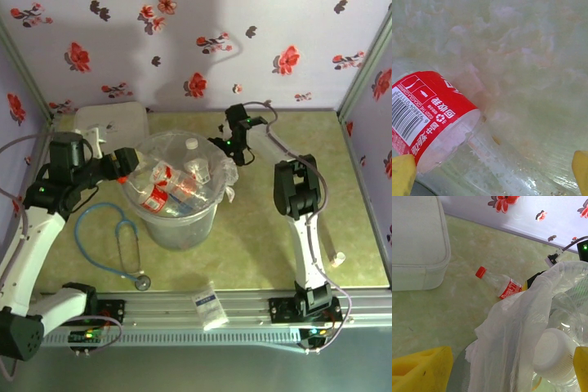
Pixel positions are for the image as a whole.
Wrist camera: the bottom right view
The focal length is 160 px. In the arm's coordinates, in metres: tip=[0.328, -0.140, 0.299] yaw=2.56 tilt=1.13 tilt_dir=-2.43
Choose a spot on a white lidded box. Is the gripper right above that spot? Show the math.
White lidded box: pixel (408, 237)
Going straight down, the gripper lands at: (512, 344)
Gap right in the picture ~ -0.117 m
Gap up in the picture ~ 0.216 m
Picture right, in the arm's axes = (cos(yaw), sin(yaw)) = (cos(2.56), sin(2.56)) = (-0.836, 0.549)
Picture up, in the arm's axes = (-sin(yaw), cos(yaw)) = (-0.549, -0.836)
Move = gap right * picture right + gap up * picture up = -0.117 * (-0.836, 0.549) + 0.216 * (-0.549, -0.836) = (-0.021, -0.245) m
New position = tip + move = (0.328, -0.140) + (-0.021, -0.245) = (0.307, -0.385) m
Length of the move = sqrt((-0.021)**2 + (-0.245)**2) = 0.246 m
Lined up (within 0.02 m)? 0.246 >= 0.02, so no
